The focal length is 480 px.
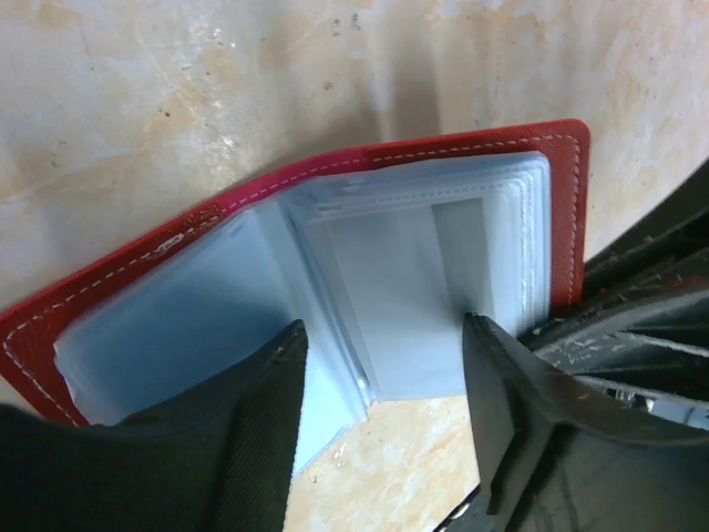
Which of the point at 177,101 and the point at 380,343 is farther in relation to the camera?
the point at 380,343

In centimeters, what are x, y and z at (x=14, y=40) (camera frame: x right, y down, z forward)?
(-6.2, -4.2, 9.2)

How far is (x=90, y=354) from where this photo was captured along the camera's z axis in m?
0.108

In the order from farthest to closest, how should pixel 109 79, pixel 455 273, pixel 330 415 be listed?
1. pixel 330 415
2. pixel 455 273
3. pixel 109 79

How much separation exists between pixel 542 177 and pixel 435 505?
0.214m

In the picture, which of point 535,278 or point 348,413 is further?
point 348,413

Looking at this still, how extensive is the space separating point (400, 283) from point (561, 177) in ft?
0.172

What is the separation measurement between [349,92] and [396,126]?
2.2 cm

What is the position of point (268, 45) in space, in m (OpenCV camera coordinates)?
(-0.021, -0.055, 0.121)

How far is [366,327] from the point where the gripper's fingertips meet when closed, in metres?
0.008

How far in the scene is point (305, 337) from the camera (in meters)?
0.132

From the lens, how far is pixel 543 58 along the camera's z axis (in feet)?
0.631

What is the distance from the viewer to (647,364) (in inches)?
6.25

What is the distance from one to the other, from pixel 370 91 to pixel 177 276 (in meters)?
0.078

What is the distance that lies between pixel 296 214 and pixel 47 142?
2.17 inches

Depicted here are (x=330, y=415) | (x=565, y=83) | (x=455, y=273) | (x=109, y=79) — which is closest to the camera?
(x=109, y=79)

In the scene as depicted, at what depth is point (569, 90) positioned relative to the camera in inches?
8.39

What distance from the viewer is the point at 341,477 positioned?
7.86 inches

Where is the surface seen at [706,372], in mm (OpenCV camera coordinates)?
(123, 37, 156)

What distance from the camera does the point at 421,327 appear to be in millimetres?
150

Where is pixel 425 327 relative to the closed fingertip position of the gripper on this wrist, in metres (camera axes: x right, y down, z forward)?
(0.011, 0.000, 0.001)

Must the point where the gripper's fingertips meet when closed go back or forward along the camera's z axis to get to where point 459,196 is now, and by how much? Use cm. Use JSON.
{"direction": "back", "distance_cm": 3.0}

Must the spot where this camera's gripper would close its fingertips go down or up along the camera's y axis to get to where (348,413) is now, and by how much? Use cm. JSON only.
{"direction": "down", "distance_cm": 3.2}

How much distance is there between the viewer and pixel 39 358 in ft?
0.360

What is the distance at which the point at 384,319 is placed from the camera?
0.487ft

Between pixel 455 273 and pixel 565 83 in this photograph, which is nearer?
pixel 455 273

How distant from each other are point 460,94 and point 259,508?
5.69 inches
